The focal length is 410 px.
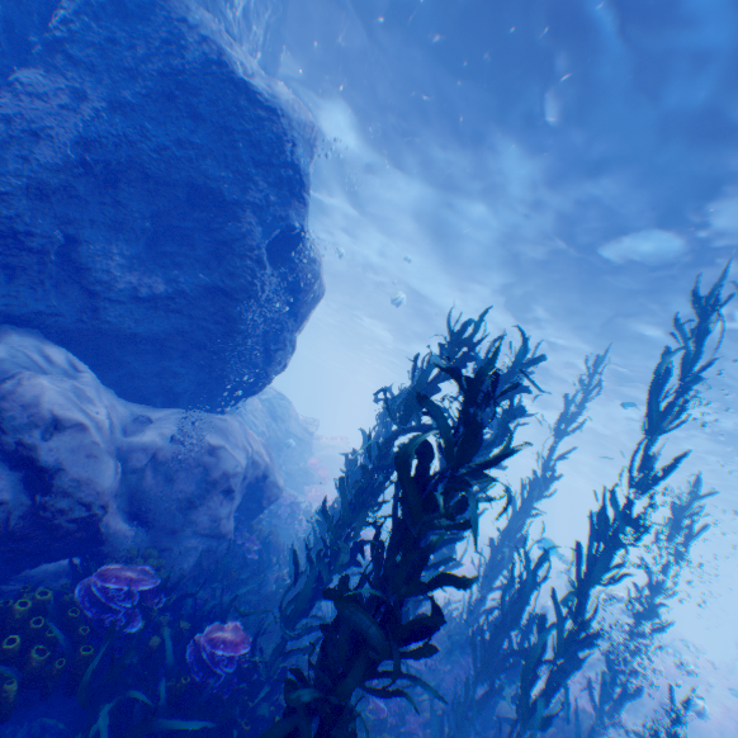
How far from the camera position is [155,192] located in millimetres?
7555

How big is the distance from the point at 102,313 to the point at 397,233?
12996mm

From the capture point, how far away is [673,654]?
47.6 ft

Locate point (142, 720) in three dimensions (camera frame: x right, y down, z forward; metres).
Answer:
(-2.43, 3.77, 4.17)

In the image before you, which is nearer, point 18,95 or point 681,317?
point 18,95

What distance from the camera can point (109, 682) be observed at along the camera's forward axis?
4.56 m

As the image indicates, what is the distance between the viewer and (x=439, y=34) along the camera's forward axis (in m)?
8.97

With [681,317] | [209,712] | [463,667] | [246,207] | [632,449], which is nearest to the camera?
[209,712]

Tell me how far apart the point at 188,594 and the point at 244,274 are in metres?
5.77

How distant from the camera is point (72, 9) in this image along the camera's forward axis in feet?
21.6

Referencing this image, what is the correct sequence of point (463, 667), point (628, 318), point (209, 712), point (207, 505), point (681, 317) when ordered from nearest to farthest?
point (209, 712), point (207, 505), point (463, 667), point (681, 317), point (628, 318)

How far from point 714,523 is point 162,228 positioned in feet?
160

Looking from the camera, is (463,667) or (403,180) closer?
(463,667)

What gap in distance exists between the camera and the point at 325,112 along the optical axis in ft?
42.7

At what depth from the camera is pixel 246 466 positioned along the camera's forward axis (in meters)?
8.60

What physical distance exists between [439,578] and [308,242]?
7.74 metres

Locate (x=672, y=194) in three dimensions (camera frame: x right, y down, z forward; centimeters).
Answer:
(698, -400, 966)

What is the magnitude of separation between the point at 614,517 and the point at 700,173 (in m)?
8.03

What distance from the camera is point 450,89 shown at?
1004 centimetres

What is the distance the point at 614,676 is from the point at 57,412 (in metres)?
9.95

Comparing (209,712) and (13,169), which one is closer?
(209,712)

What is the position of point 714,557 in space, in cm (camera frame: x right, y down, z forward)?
(4634, 2539, 5506)

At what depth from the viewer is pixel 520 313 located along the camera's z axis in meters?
18.9
